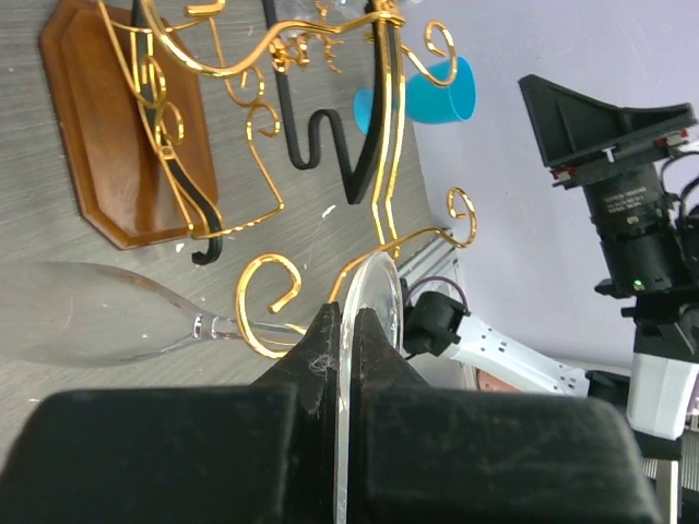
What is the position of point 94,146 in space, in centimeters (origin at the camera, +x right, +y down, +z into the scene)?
(-22.1, -10.2, 36.7)

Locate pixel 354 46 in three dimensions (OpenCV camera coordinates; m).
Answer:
(0.007, -0.334, 0.652)

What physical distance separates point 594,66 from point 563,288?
393 mm

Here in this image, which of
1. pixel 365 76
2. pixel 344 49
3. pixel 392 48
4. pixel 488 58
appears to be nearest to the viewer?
pixel 392 48

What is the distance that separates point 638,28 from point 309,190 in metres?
0.516

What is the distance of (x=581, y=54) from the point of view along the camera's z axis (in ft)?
2.120

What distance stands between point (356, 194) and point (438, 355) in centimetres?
40.5

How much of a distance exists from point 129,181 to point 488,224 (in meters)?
0.668

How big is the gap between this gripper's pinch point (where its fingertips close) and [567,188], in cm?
29.7

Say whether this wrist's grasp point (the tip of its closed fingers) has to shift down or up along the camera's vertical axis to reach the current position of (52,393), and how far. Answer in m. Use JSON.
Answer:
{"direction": "down", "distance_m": 0.094}

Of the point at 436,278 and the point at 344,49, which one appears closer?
the point at 344,49

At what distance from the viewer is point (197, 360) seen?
46.5cm

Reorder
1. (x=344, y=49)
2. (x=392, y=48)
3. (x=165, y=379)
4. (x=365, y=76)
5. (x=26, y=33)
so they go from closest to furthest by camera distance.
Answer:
(x=392, y=48)
(x=26, y=33)
(x=165, y=379)
(x=344, y=49)
(x=365, y=76)

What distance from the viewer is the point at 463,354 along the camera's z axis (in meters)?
0.595

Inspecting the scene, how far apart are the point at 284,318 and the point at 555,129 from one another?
1.242ft

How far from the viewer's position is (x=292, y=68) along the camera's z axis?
1.829 feet

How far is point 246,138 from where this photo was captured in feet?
1.645

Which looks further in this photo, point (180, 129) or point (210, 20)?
point (210, 20)

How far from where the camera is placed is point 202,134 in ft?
1.464

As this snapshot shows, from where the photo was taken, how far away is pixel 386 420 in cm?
3.8

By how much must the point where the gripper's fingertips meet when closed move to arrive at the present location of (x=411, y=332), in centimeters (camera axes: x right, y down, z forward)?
(8.9, 8.0, 46.0)

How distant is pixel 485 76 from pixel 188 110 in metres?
0.534

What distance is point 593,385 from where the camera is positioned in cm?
56.6

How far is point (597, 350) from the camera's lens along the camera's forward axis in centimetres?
82.7

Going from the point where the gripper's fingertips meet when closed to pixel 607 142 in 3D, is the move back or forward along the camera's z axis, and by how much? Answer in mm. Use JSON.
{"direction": "forward", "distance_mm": 175}

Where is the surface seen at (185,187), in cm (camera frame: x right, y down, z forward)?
(-14.9, -7.0, 38.5)

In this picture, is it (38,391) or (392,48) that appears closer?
(392,48)
